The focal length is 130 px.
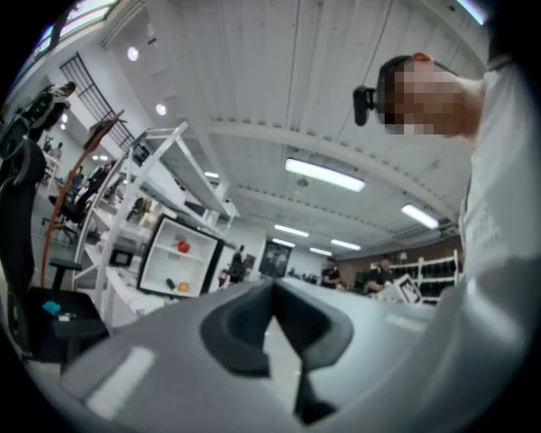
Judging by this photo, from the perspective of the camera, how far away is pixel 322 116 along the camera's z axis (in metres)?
1.272

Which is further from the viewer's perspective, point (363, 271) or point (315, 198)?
point (363, 271)

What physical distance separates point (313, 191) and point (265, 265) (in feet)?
14.623

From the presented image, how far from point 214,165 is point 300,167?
175.1cm

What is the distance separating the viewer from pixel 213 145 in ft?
6.492

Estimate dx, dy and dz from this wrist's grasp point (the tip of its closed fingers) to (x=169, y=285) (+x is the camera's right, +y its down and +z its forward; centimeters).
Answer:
(-64.8, 37.8, 50.2)

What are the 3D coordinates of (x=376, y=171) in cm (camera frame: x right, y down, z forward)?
(147.8, -64.1, 144.8)

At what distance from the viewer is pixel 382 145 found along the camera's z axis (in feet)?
4.156

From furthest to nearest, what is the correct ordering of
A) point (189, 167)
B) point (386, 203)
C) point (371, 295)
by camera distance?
1. point (386, 203)
2. point (189, 167)
3. point (371, 295)

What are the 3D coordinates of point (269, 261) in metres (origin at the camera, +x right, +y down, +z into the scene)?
(-0.131, 2.197, 5.970)

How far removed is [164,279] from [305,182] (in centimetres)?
205.1

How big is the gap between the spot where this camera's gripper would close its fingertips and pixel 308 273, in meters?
6.860

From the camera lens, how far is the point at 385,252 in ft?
12.126

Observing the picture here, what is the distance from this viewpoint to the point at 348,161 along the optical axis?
1507mm

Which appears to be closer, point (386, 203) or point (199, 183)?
point (199, 183)

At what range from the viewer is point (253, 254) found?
5778 millimetres

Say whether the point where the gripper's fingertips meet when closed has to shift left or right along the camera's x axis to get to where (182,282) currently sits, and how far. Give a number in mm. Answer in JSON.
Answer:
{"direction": "left", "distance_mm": 691}

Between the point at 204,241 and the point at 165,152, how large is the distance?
41.98 inches

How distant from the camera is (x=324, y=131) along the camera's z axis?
1450 mm

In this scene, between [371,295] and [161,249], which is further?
[161,249]

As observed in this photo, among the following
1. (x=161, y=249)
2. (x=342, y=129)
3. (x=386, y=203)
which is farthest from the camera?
(x=386, y=203)

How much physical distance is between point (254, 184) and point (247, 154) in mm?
1002

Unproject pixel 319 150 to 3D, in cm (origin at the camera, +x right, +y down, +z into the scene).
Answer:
(62.3, -88.0, 151.7)

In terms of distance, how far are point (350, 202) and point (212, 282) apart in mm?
3011

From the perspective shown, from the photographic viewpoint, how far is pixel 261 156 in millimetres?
2222

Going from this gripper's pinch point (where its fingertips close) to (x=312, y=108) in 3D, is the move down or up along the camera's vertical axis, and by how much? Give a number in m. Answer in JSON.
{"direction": "up", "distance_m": 1.313}

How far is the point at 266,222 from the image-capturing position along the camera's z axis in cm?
544.5
